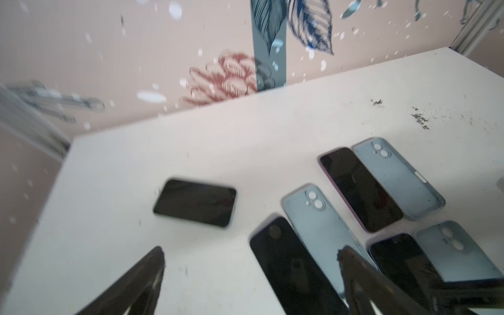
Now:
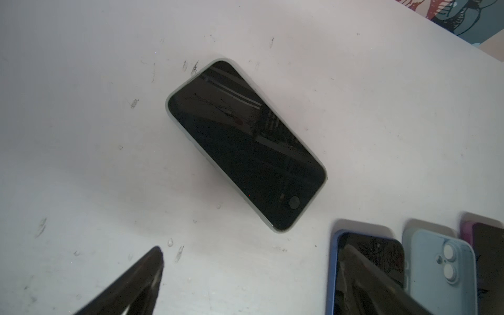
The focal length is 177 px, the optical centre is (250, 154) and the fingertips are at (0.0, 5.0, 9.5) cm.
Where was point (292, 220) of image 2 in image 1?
[227, 220]
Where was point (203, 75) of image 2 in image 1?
[165, 191]
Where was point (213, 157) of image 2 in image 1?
[182, 218]
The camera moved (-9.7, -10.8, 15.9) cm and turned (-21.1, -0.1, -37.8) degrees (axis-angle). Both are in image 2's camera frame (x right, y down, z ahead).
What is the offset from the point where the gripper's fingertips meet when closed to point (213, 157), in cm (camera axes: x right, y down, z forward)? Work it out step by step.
Same point in image 1: (182, 218)
Lens distortion: small, but non-square pixels can throw off triangulation
Depth ≈ 15.0 cm
Right of the camera = (x - centre x) * depth / focal length = (213 - 250) * 15.0 / 177 = -3.1 cm
Down from the camera = (y - centre y) * depth / focal length = (157 - 154) * 15.0 / 177 = 0.3 cm
Offset = (right, down, depth) - fingertips = (-3.1, 0.3, 15.0) - (0.0, 5.0, 9.5) = (-3.1, -4.7, 5.5) cm
Between the fingers? no
